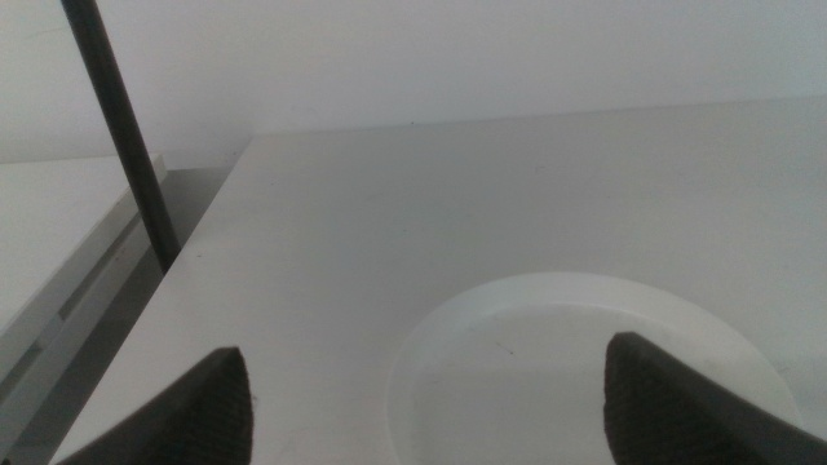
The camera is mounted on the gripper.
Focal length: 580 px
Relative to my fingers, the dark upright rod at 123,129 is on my left.
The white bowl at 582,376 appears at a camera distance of twelve inches.
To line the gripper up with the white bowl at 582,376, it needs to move three inches right.
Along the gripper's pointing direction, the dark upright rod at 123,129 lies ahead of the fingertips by eleven inches.
